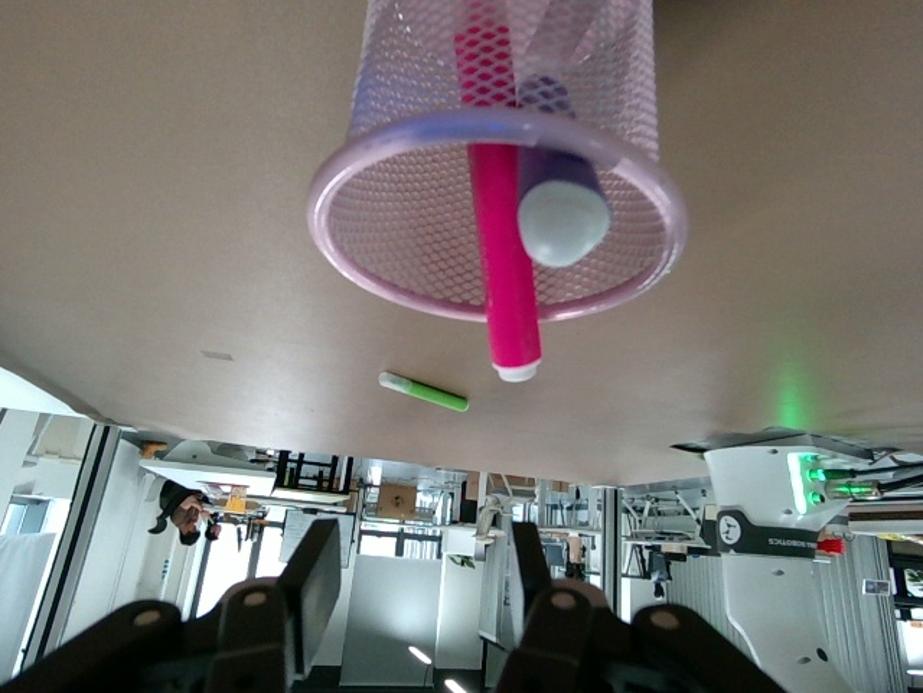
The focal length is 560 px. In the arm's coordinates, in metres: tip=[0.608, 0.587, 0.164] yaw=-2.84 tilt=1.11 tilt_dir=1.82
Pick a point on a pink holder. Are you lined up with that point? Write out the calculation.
Pink holder: pixel (420, 127)
Going straight down, the gripper lands at: (473, 108)
Error right in the picture ≈ -0.003 m
Error up in the picture ≈ 0.093 m (measured in the arm's xy plane; from this camera angle, the point appears below the landing spot)
Picture right, in the arm's axes = (cos(yaw), sin(yaw)) = (cos(-2.84), sin(-2.84)) = (-0.955, -0.297)
Picture up, in the arm's axes = (-sin(yaw), cos(yaw)) = (0.297, -0.955)
Move = error right · picture right + error up · picture up = -0.003 · (-0.955, -0.297) + 0.093 · (0.297, -0.955) = (0.030, -0.088) m
Target = tip + move = (0.608, 0.587) + (0.030, -0.088) = (0.638, 0.499) m
Distance to move = √(0.030² + (-0.088)²) = 0.093 m
Lined up (within 0.02 m)? 0.093 ≥ 0.02, so no
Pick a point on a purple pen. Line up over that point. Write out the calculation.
Purple pen: pixel (555, 195)
Going straight down, the gripper lands at: (473, 108)
Error right in the picture ≈ 0.022 m
Error up in the picture ≈ 0.087 m (measured in the arm's xy plane; from this camera angle, the point appears below the landing spot)
Picture right, in the arm's axes = (cos(yaw), sin(yaw)) = (cos(-2.84), sin(-2.84)) = (-0.955, -0.297)
Picture up, in the arm's axes = (-sin(yaw), cos(yaw)) = (0.297, -0.955)
Move = error right · picture right + error up · picture up = 0.022 · (-0.955, -0.297) + 0.087 · (0.297, -0.955) = (0.005, -0.090) m
Target = tip + move = (0.608, 0.587) + (0.005, -0.090) = (0.613, 0.497) m
Distance to move = √(0.005² + (-0.090)²) = 0.090 m
Lined up before moving (within 0.02 m)? 0.090 ≥ 0.02, so no
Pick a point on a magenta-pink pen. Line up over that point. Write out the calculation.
Magenta-pink pen: pixel (498, 217)
Going straight down, the gripper lands at: (473, 108)
Error right in the picture ≈ 0.012 m
Error up in the picture ≈ 0.055 m (measured in the arm's xy plane; from this camera angle, the point appears below the landing spot)
Picture right, in the arm's axes = (cos(yaw), sin(yaw)) = (cos(-2.84), sin(-2.84)) = (-0.955, -0.297)
Picture up, in the arm's axes = (-sin(yaw), cos(yaw)) = (0.297, -0.955)
Move = error right · picture right + error up · picture up = 0.012 · (-0.955, -0.297) + 0.055 · (0.297, -0.955) = (0.005, -0.056) m
Target = tip + move = (0.608, 0.587) + (0.005, -0.056) = (0.613, 0.531) m
Distance to move = √(0.005² + (-0.056)²) = 0.056 m
Lined up before moving (within 0.02 m)? 0.056 ≥ 0.02, so no
